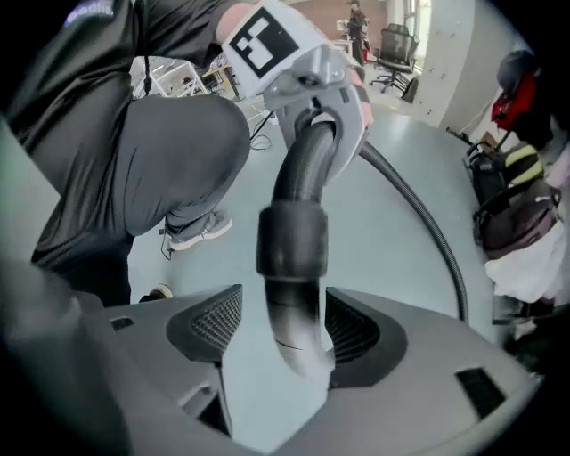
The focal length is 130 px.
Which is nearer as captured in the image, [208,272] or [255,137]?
[208,272]

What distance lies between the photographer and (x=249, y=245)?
0.483m

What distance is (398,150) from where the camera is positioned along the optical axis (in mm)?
505

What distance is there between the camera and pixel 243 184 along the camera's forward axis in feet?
1.990

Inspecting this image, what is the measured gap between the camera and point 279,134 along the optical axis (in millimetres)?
705

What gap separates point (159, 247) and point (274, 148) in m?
0.831

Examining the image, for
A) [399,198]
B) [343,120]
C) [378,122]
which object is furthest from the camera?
[378,122]

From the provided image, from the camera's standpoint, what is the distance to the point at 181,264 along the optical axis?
1.695 ft

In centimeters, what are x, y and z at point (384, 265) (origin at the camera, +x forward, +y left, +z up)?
(35.6, -32.5, -13.5)

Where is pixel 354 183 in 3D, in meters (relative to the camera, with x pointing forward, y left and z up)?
(0.492, -0.290, 0.159)

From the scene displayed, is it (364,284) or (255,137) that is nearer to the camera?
(364,284)

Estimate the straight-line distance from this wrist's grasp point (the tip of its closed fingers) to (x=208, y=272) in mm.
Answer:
485

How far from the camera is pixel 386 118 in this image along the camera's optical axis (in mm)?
612

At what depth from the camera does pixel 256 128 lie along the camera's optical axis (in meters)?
0.773

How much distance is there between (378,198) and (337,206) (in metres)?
0.169

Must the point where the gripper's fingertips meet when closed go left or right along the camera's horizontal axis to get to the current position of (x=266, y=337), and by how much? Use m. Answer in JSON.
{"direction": "left", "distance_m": 0.040}

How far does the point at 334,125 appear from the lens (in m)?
0.122

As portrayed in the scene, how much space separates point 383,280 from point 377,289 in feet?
0.113

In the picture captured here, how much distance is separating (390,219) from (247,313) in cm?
59.3

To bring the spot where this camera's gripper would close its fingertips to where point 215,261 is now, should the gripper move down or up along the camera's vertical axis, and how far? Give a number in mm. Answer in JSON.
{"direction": "down", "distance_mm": 97}

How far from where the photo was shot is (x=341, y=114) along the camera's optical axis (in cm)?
10.6

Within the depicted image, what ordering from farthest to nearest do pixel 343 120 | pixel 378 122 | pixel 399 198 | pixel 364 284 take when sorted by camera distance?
pixel 378 122
pixel 399 198
pixel 364 284
pixel 343 120

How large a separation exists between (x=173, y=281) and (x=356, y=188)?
89.5 cm

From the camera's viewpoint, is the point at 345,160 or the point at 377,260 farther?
the point at 377,260

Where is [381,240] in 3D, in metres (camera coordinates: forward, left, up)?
(0.386, -0.332, -0.058)

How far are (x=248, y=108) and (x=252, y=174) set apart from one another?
88.4 cm

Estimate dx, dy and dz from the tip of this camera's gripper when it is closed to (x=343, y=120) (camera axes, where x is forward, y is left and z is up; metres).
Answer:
(0.002, -0.068, 0.156)
